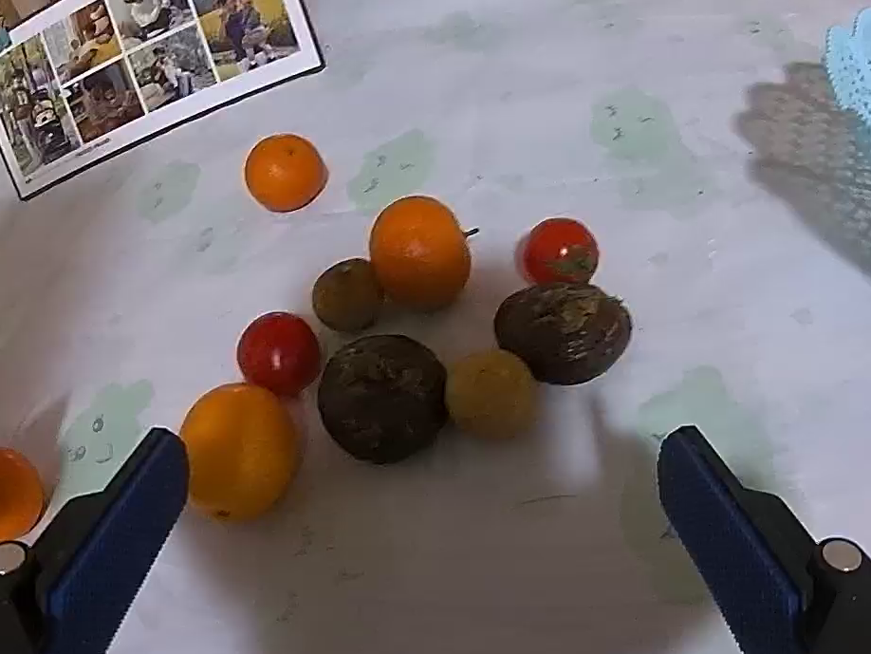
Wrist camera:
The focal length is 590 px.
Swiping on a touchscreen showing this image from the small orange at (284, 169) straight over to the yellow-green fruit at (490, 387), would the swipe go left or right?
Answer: right
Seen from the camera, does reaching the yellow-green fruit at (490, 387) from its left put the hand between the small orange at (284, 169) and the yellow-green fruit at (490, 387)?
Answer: yes
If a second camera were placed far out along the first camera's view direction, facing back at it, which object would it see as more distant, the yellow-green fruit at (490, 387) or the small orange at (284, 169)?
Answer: the yellow-green fruit
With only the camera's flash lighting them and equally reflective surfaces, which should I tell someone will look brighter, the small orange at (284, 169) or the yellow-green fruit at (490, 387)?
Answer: the yellow-green fruit
